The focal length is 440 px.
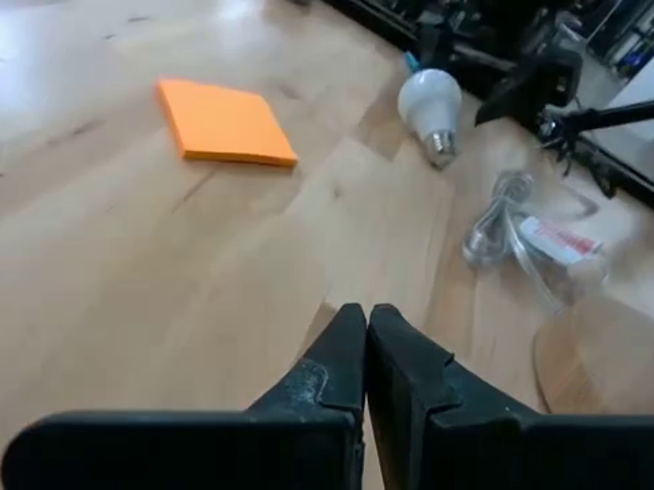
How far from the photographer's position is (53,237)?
18.1 cm

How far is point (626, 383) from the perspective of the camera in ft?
0.765

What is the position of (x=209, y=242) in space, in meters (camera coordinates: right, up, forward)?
(-0.058, 0.001, 0.216)

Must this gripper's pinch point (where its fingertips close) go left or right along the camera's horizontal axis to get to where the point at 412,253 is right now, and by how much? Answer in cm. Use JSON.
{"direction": "right", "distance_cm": 4.5}

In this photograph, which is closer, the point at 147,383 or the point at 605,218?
the point at 147,383

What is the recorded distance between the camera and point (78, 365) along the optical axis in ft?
0.495

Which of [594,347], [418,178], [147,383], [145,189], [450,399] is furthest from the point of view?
[418,178]

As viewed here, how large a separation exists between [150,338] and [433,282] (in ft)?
0.562

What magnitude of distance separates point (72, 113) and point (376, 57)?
39.5 cm

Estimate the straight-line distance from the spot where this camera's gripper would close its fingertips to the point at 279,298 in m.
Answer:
0.107

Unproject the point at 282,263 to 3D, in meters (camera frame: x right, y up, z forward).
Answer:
(-0.023, -0.009, 0.228)

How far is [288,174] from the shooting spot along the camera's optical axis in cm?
28.6

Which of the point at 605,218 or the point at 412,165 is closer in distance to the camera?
the point at 412,165

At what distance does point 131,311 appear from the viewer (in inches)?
6.84

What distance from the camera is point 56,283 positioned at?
0.167 metres

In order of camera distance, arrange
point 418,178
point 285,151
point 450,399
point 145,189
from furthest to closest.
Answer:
point 418,178
point 285,151
point 145,189
point 450,399

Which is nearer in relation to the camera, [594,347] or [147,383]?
[147,383]

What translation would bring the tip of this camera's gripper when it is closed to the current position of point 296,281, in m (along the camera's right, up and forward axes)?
(-0.026, 0.002, 0.115)

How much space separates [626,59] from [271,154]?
5.421m

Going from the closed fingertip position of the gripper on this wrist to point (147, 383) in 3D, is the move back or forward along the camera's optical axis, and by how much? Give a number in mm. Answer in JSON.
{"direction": "forward", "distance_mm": 48}

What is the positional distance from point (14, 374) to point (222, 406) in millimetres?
68

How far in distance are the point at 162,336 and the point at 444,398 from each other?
0.137 meters

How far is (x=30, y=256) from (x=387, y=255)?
18.4 cm

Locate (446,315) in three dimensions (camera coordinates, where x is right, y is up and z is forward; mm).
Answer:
(70, -41, 257)

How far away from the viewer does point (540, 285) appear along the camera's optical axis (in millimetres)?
325

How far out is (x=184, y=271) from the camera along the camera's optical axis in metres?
0.198

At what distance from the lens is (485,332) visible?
0.262 metres
